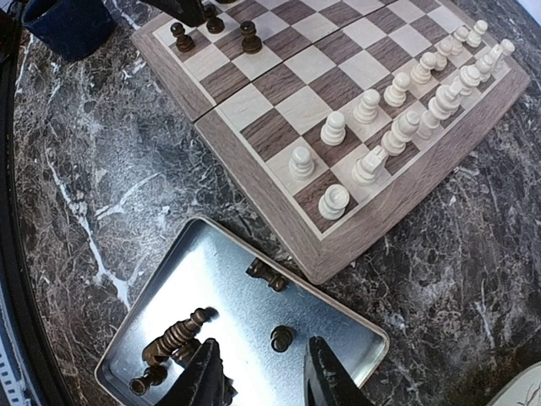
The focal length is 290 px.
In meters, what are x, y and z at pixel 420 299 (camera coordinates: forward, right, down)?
(0.182, 0.115, 0.069)

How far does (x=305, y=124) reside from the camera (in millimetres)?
192

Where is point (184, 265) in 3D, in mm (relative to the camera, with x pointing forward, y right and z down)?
(207, -58, 46)

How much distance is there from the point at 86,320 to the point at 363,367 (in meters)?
0.23

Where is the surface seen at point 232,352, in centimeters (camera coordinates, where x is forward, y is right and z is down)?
(18.9, -2.2, 10.7)

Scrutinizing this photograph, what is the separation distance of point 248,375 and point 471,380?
180 millimetres

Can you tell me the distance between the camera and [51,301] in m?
0.21

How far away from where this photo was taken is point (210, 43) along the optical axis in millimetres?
219

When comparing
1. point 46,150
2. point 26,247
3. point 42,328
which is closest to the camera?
point 42,328

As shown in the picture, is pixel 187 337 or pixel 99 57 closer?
pixel 187 337

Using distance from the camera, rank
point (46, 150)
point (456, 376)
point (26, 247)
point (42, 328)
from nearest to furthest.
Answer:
point (456, 376)
point (42, 328)
point (26, 247)
point (46, 150)

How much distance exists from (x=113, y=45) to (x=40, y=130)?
0.425ft

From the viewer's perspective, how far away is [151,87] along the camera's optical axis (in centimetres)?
24.7

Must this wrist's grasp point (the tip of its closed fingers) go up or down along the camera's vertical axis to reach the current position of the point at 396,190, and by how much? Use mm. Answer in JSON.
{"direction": "up", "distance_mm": 60}

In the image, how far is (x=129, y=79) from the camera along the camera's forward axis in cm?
25.4

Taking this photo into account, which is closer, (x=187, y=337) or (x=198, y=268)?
(x=187, y=337)

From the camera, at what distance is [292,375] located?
0.594ft

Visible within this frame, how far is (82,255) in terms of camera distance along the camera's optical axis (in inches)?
8.65

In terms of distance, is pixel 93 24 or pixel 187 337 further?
pixel 93 24

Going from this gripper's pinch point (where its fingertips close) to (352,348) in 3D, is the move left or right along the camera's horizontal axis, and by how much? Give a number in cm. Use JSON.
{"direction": "right", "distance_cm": 6.3}

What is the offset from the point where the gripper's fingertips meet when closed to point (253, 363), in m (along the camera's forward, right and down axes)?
(0.093, -0.007, 0.062)

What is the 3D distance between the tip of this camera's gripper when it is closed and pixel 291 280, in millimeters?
104

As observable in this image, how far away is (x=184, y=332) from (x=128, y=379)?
0.08 m

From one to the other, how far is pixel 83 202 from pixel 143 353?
0.468 ft

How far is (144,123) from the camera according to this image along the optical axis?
0.784ft

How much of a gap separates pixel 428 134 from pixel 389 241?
8.1 cm

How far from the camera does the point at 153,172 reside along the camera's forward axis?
0.23 meters
